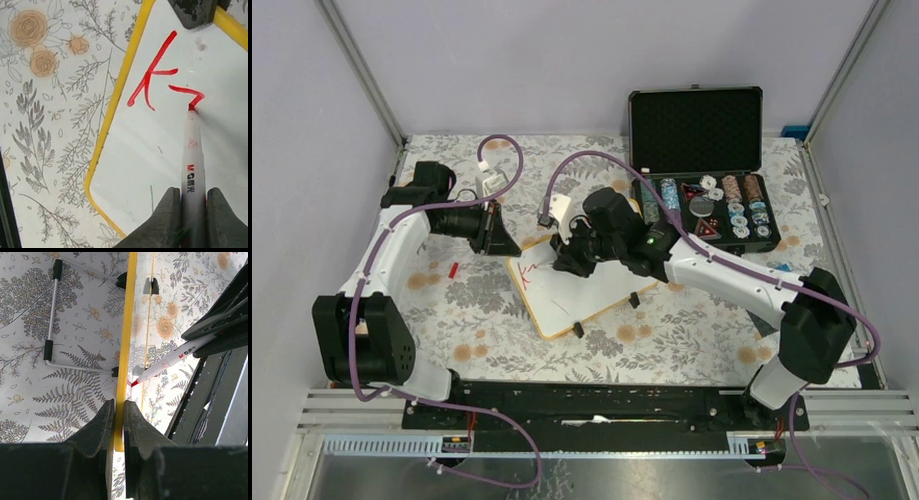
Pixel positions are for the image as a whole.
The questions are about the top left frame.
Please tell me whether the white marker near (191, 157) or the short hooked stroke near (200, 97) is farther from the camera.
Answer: the short hooked stroke
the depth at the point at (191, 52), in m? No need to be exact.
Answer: 0.17m
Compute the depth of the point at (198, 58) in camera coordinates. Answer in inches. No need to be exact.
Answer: 7in
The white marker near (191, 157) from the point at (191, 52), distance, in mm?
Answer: 52mm
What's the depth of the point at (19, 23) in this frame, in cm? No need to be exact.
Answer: 39cm
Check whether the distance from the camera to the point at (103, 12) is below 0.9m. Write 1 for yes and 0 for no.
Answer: 1
